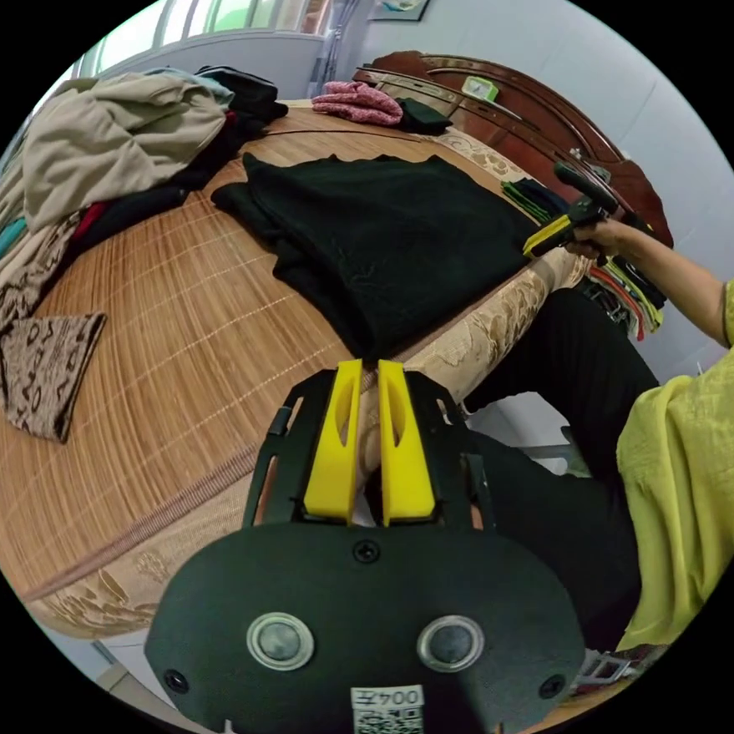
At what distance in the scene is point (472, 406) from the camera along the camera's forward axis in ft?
2.546

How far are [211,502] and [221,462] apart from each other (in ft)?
0.107

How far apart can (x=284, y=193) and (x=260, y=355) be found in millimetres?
221

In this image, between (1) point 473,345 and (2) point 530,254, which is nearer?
(1) point 473,345

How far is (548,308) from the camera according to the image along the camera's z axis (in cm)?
43.1

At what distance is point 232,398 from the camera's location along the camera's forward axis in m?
0.168

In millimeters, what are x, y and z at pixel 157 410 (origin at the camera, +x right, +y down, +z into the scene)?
(-172, 35, 145)

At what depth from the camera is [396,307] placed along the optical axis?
8.77 inches

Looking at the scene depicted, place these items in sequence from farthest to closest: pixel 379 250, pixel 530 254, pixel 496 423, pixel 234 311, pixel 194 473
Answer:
pixel 496 423, pixel 530 254, pixel 379 250, pixel 234 311, pixel 194 473

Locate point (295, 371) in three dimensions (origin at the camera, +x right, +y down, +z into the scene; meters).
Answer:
(-0.060, 0.003, 0.191)

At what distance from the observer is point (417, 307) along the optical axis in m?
0.233

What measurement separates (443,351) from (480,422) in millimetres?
798

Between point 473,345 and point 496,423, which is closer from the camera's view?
point 473,345

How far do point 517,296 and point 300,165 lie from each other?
1.523 feet

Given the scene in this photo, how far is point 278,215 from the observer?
228 millimetres

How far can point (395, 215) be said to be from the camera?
0.945 ft

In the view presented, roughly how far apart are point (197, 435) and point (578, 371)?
1.898 ft

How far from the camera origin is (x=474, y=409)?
790 mm

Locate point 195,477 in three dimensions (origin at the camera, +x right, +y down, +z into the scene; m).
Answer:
(-0.126, 0.081, 0.135)

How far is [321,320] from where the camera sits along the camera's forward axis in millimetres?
220

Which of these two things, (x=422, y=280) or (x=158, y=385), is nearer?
(x=158, y=385)

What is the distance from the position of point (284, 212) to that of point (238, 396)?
214mm

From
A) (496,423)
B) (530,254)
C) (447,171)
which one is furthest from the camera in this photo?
(496,423)
